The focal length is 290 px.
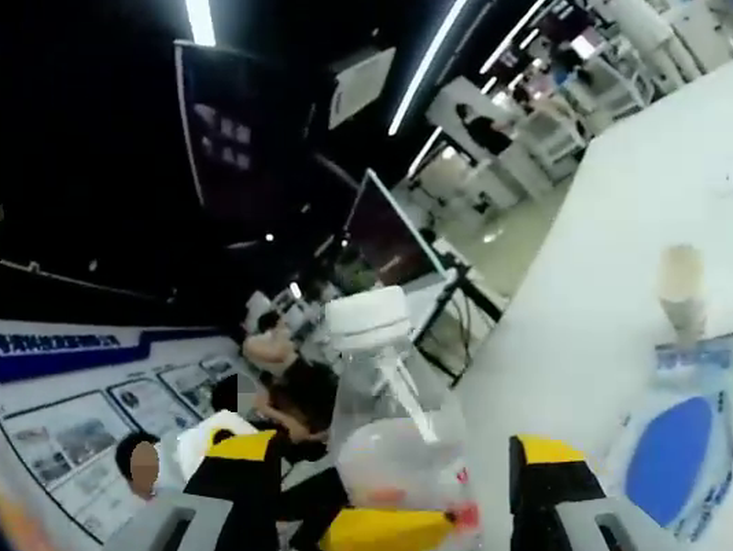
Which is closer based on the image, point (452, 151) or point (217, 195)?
point (217, 195)

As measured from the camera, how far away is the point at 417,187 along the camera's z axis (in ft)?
15.595

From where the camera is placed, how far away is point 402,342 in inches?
3.81

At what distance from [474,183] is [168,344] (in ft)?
15.095

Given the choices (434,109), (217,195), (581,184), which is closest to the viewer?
(581,184)

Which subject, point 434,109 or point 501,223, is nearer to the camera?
point 501,223

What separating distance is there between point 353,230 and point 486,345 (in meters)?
0.432

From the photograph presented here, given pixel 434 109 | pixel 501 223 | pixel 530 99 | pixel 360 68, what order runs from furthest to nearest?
pixel 434 109 > pixel 501 223 > pixel 360 68 > pixel 530 99

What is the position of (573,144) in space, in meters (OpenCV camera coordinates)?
(1.865, -1.267, 1.987)

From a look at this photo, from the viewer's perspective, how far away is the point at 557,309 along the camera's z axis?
39.4 cm

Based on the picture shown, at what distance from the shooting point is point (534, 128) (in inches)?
86.36

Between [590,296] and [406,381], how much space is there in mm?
402

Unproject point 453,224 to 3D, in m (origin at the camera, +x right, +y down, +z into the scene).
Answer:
(1.447, -0.868, 4.667)

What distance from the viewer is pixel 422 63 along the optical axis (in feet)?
11.303

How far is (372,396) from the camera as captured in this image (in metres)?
0.092

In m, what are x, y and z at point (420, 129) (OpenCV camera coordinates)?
(0.871, -2.494, 4.437)

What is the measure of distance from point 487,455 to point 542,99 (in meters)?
2.895

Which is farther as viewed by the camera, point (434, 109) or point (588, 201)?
point (434, 109)

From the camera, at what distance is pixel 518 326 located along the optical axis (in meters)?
0.467

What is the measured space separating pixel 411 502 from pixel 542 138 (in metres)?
3.064

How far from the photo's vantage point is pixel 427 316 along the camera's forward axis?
1.606ft

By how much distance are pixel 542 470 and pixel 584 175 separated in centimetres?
88.0

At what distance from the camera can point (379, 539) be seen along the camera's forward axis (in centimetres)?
6.6
